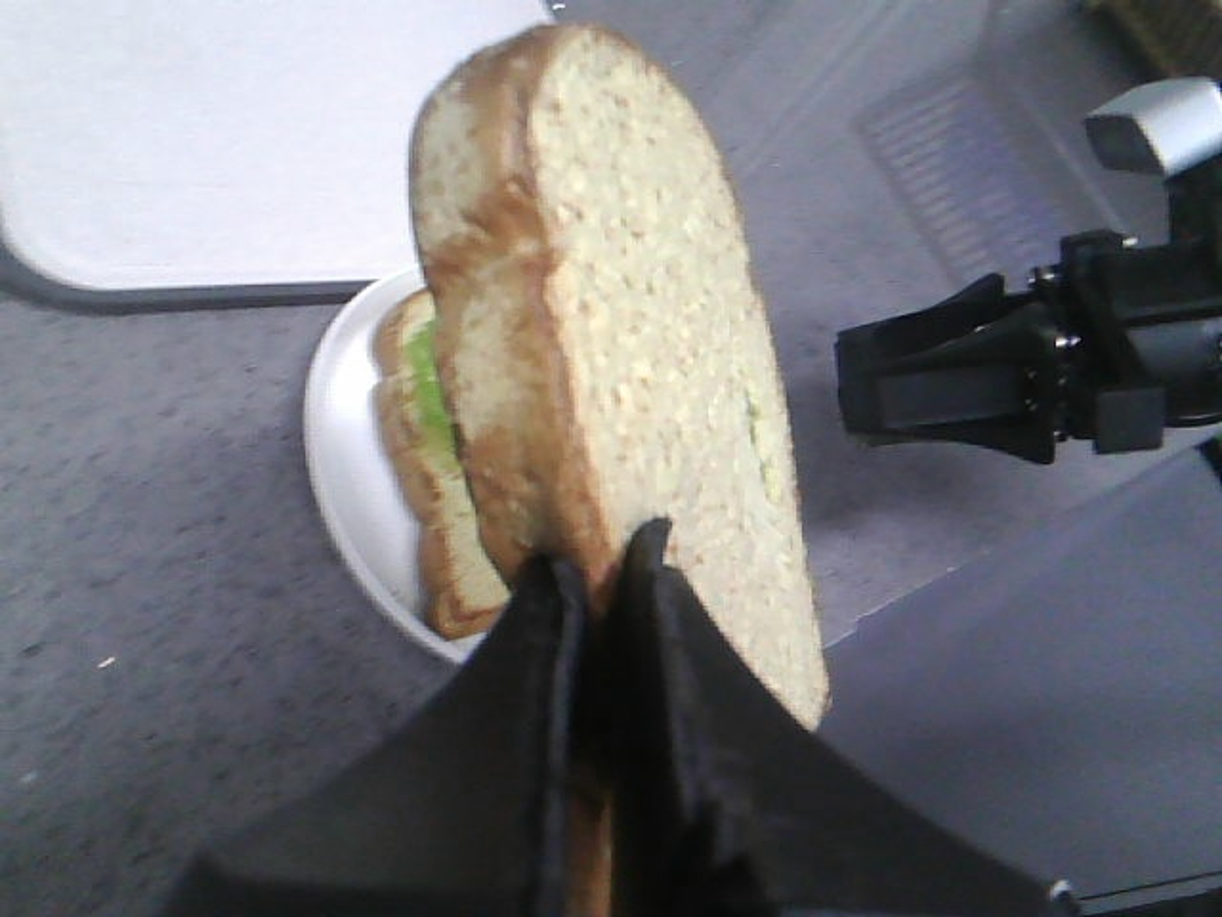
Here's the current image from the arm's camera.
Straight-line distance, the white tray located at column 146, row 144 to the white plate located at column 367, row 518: 0.168 m.
